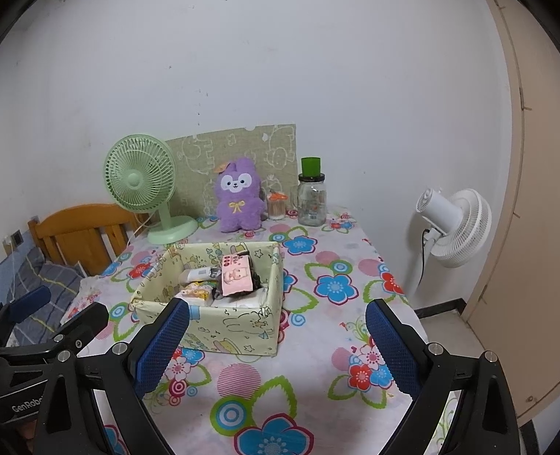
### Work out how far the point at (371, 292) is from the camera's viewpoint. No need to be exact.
Approx. 37 cm.

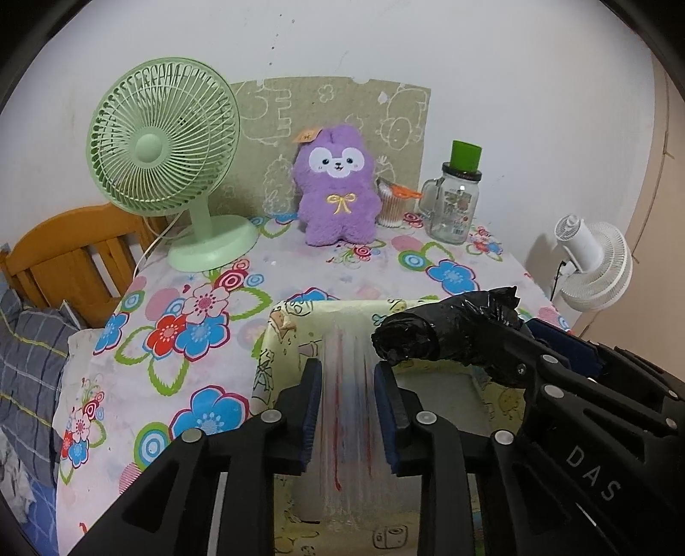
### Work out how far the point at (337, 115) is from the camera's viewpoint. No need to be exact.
Approx. 40 cm.

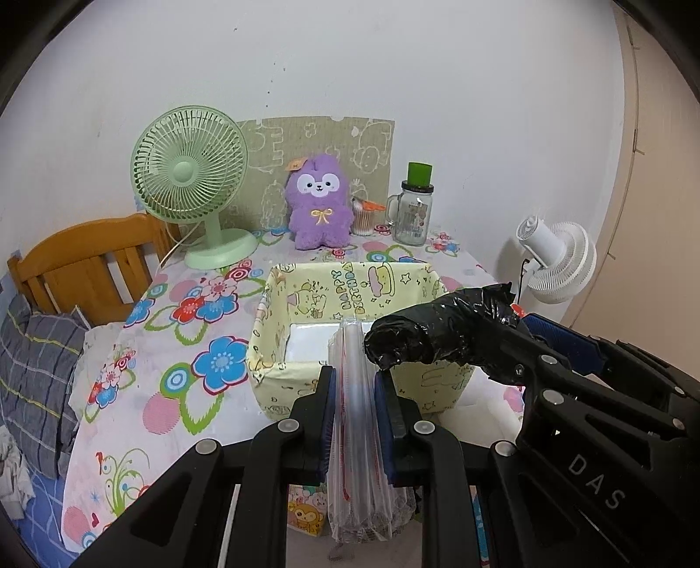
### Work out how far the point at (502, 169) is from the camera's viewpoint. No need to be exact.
Approx. 64 cm.

